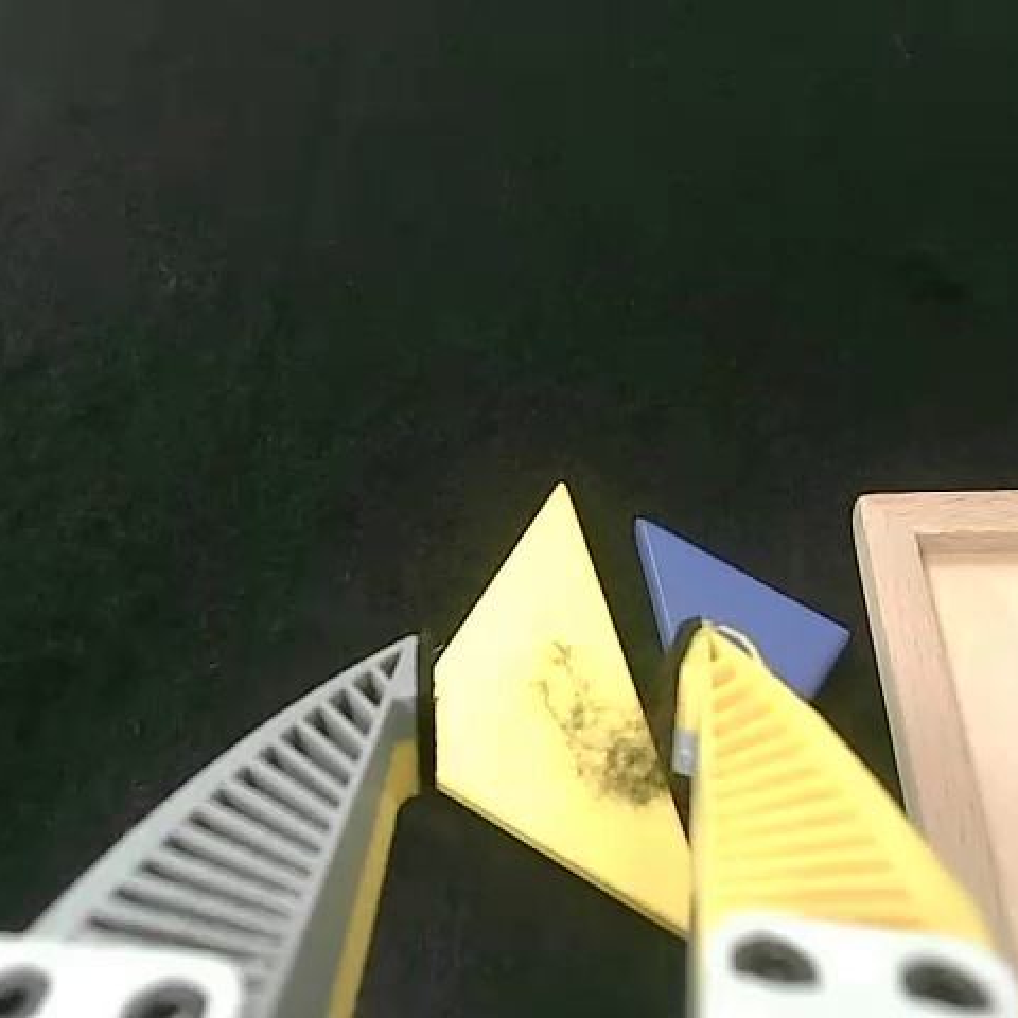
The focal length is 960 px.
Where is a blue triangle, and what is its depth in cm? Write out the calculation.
Position in the image: (694, 584)
Edge pixels: (645, 576), (825, 675)
Size in the image = √((825 − 645)² + (675 − 576)²) = 205 px
Actual size ≈ 3.8 cm
Depth = focal length × actual size ÷ size in the image = 960 × 3.8 ÷ 205 = 17.8 cm
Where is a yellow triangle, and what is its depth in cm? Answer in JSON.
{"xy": [543, 732], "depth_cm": 17.4}
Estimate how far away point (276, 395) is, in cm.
24.0
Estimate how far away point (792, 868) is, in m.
0.087
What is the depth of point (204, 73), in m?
0.327
